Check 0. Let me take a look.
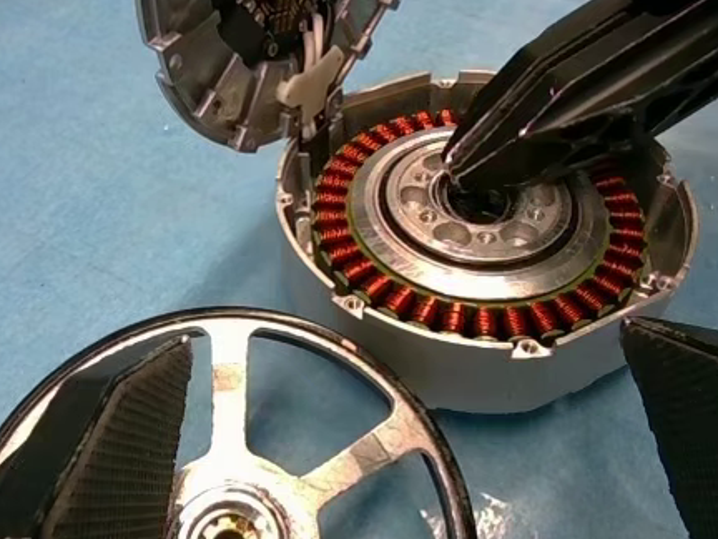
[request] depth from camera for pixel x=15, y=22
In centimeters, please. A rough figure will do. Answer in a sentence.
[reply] It's 24 cm away.
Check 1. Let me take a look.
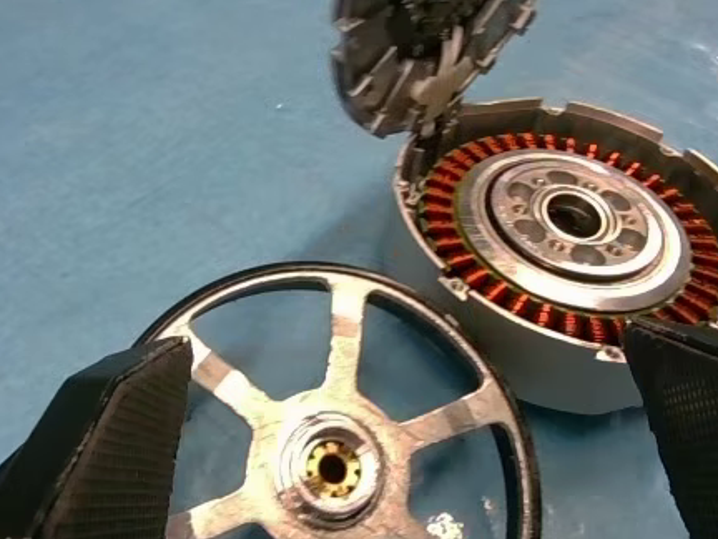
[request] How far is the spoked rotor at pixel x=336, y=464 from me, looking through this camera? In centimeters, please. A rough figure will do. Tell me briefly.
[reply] Somewhere near 11 cm.
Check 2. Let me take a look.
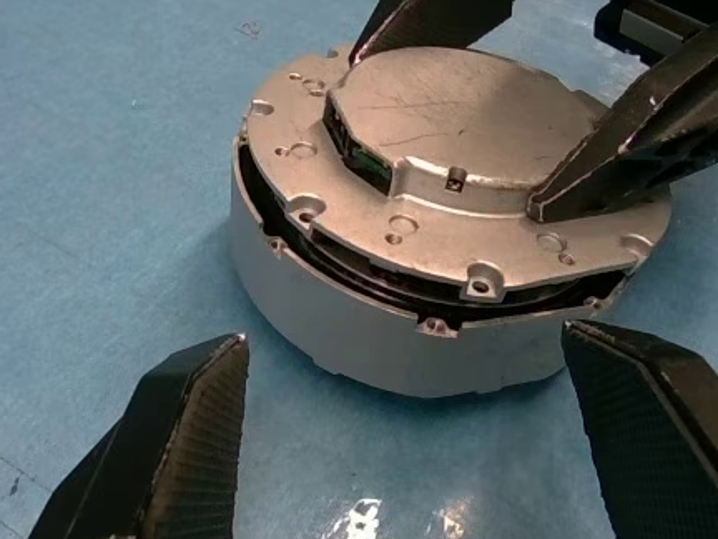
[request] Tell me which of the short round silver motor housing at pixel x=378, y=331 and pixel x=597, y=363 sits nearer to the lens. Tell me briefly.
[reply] Closer: pixel x=597, y=363
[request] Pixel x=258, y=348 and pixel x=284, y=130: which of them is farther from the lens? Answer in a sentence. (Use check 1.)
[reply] That's pixel x=284, y=130.
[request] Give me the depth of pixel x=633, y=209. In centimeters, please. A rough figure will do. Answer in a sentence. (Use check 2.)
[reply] Its depth is about 13 cm.
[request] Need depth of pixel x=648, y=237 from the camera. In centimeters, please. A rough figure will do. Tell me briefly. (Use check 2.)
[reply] About 12 cm from the camera.
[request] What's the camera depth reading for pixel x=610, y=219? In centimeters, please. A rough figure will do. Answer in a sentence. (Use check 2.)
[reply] That's 12 cm.
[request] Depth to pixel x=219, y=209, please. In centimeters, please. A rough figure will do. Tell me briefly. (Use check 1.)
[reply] Close to 18 cm.
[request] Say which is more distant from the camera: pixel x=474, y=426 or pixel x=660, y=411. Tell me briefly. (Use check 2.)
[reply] Looks like pixel x=474, y=426.
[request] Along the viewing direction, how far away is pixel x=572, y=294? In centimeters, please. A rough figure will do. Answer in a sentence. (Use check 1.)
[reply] It's roughly 14 cm from the lens.
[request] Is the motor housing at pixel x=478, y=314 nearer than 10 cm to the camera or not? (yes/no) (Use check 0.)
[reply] no
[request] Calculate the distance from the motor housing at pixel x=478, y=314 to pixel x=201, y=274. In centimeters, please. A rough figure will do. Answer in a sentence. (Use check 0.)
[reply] I'd say 7 cm.
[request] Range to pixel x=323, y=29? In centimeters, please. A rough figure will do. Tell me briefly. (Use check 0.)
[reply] 15 cm from the camera.
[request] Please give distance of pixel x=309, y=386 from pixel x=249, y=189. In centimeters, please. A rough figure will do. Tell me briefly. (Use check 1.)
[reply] Close to 7 cm.
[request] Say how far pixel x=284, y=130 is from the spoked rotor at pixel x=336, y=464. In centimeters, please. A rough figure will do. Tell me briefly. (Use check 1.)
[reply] 13 cm
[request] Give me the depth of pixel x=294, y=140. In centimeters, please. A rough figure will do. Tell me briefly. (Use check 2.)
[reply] 13 cm.
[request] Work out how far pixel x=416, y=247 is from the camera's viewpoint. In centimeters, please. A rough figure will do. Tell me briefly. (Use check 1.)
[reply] 14 cm from the camera.
